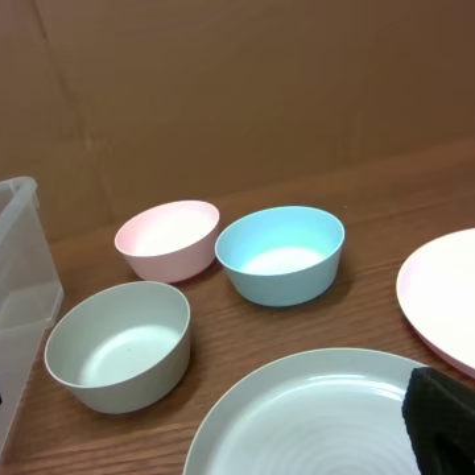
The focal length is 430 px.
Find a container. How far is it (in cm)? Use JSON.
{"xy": [118, 343], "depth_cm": 38.7}
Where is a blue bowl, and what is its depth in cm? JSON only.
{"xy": [280, 244], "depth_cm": 45.6}
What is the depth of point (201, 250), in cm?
44.3
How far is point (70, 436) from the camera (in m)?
0.316
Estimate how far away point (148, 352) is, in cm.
37.0
